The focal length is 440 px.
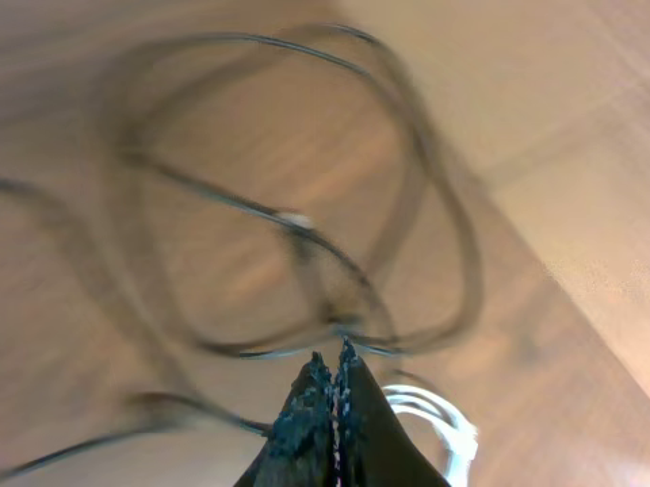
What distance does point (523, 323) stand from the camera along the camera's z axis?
415 mm

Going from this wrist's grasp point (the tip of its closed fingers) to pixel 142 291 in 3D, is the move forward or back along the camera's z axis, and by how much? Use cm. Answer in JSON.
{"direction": "forward", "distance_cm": 20.8}

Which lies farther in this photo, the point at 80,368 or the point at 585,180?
the point at 585,180

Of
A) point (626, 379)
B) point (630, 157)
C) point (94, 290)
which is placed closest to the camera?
point (94, 290)

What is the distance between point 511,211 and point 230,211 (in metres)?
0.274

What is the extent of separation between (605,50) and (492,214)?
0.573 feet

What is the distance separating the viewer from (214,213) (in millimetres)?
336

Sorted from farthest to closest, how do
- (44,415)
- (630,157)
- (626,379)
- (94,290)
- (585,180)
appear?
(626,379) → (585,180) → (630,157) → (94,290) → (44,415)

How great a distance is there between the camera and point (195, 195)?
33.4cm

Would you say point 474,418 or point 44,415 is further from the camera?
point 474,418

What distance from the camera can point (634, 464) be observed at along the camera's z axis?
419mm

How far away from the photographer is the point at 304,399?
8.1 centimetres

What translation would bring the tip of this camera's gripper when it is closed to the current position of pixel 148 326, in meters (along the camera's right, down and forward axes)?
(-0.120, 0.022, 0.203)

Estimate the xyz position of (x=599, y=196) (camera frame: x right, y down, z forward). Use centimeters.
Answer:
(22.6, -3.9, 36.0)

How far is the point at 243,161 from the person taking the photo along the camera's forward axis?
35.5 cm

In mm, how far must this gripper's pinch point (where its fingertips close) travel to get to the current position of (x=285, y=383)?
239

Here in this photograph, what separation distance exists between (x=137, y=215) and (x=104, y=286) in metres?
0.054

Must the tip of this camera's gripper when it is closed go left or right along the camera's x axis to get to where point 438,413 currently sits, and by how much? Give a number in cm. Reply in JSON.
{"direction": "right", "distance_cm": 9.3}

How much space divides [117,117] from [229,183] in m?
0.096

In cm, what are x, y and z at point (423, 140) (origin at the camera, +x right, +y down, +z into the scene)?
(9.6, -10.1, 42.9)

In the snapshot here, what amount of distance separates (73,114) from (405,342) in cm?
31.0

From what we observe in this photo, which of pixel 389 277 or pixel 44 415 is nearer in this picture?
pixel 44 415

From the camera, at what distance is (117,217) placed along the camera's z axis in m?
0.309

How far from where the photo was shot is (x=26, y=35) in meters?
0.317

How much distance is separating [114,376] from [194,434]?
6.5cm

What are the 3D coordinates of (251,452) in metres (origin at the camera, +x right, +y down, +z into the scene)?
(-0.051, 0.144, 0.301)

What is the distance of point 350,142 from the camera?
0.398 m
